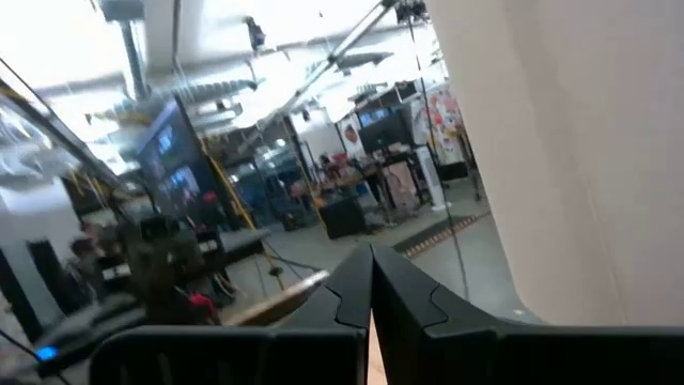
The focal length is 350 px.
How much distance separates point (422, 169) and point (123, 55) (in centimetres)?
382.7

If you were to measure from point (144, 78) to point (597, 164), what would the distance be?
4.684m

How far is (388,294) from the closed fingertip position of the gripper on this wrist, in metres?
0.029

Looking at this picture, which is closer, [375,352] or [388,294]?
[388,294]

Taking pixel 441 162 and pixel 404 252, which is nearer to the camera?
pixel 404 252

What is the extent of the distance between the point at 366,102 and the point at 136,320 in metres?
4.531

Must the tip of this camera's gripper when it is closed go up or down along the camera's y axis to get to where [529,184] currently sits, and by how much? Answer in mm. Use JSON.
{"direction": "up", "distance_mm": 24}

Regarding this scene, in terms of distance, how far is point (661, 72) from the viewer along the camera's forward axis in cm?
11.4

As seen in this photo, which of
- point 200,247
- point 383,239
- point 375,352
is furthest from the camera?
point 383,239

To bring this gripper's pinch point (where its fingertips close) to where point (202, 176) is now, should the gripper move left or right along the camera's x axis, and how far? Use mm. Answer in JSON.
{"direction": "left", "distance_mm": 462}

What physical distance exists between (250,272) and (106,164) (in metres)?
1.956

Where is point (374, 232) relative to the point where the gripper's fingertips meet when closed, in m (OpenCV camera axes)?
(0.454, 0.483, 4.558)

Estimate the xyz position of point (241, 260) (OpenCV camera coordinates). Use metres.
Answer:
(-0.337, 0.222, 1.183)

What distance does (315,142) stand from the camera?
5194 mm

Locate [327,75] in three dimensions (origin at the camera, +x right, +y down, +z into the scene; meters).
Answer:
(-0.181, -1.754, 5.093)

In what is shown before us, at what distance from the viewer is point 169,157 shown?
1275 mm

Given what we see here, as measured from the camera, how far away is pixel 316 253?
172.62 inches

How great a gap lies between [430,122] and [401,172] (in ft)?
2.613

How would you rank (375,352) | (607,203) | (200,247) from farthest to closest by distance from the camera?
1. (200,247)
2. (375,352)
3. (607,203)

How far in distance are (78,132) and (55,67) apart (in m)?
0.753

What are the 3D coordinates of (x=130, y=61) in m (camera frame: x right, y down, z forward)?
(-2.226, -1.423, 3.669)

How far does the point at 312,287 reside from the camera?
0.855 meters

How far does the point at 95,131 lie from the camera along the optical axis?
3992 millimetres

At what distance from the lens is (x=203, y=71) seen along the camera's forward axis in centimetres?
431.5

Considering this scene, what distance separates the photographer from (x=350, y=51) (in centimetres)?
491.0

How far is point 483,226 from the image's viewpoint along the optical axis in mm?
3418

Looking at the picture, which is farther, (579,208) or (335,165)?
(335,165)
